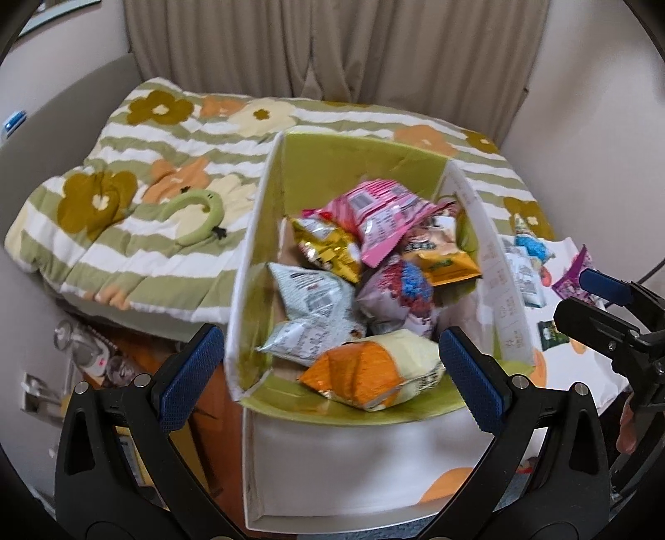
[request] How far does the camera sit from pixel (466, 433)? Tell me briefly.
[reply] Pixel (466, 433) is at a depth of 22.4 cm.
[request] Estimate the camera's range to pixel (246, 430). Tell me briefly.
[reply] Looking through the camera, pixel (246, 430) is about 19.3 cm away.
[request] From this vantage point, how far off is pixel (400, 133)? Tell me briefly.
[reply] The distance between the lens and pixel (400, 133) is 96.2 cm.
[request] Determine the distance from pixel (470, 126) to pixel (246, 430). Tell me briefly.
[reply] The real-world distance between pixel (470, 126) and pixel (246, 430) is approximately 165.9 cm.
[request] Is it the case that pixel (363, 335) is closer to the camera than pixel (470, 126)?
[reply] Yes.
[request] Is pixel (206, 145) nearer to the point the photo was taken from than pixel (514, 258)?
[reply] No.
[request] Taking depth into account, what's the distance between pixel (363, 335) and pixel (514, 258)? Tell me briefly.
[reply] The estimated distance from pixel (514, 258) to pixel (363, 335) is 23.9 cm.
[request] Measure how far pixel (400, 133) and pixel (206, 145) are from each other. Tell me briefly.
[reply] The Euclidean distance from pixel (400, 133) to pixel (206, 145) measures 76.7 cm.
